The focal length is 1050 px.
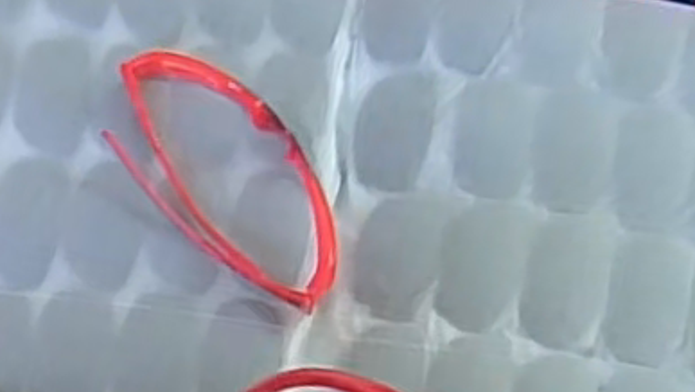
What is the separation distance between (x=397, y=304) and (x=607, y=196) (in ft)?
0.332

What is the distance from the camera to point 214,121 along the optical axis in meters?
0.455

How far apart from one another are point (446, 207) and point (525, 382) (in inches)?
3.11

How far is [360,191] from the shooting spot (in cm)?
46.0

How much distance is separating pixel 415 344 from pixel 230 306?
0.077 metres

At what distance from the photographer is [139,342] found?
418mm

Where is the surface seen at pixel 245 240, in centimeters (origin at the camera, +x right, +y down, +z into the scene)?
(-4.3, 1.8, 43.7)

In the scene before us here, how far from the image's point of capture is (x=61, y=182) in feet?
1.431

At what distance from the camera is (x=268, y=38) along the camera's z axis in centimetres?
47.6

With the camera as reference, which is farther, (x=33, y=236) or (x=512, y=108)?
(x=512, y=108)

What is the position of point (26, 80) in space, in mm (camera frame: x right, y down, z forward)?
(-141, -51, 450)

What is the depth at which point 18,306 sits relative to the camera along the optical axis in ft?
1.366

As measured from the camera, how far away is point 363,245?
44.9cm

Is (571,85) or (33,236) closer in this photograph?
(33,236)

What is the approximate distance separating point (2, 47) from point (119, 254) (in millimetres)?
110

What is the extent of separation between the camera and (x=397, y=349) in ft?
1.419

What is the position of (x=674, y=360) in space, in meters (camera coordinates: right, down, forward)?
(0.133, 0.068, 0.451)

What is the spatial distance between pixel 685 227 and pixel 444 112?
111mm

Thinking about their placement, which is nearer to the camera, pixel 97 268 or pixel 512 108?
pixel 97 268

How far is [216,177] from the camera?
446 millimetres

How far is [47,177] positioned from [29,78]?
1.86 inches
